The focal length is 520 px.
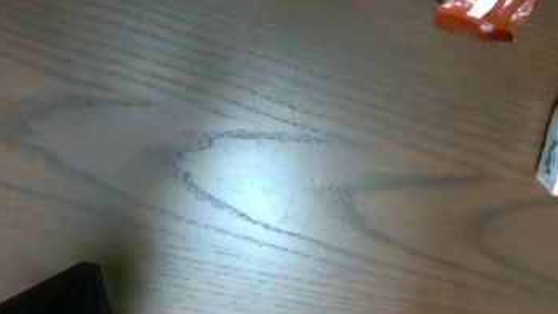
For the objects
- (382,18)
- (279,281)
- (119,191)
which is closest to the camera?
(382,18)

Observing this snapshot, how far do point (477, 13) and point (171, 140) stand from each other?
191 mm

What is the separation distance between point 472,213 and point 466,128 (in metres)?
0.066

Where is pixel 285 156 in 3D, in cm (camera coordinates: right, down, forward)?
(0.5, -0.1, 32.7)

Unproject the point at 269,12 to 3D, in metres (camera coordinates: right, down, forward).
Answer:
(-0.005, -0.080, 0.284)

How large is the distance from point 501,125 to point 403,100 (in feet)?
0.222

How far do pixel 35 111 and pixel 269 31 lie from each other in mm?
141

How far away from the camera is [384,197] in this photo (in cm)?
34.0

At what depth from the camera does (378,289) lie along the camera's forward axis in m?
0.377

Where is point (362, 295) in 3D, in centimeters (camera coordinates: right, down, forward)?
(6.1, 9.9, 38.0)

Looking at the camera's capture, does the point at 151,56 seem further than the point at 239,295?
No

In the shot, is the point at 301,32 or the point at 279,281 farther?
the point at 279,281

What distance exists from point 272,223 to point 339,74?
111mm

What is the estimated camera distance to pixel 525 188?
336mm

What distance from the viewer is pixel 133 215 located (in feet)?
1.144

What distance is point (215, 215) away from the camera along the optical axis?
0.348m

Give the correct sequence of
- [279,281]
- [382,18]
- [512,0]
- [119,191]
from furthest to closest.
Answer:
[279,281] > [119,191] > [382,18] > [512,0]

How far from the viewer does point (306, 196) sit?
13.42 inches

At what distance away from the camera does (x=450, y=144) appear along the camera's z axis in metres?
0.321

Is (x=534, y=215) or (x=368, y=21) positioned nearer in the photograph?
(x=368, y=21)

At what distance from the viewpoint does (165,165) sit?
13.04 inches

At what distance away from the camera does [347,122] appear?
315 mm
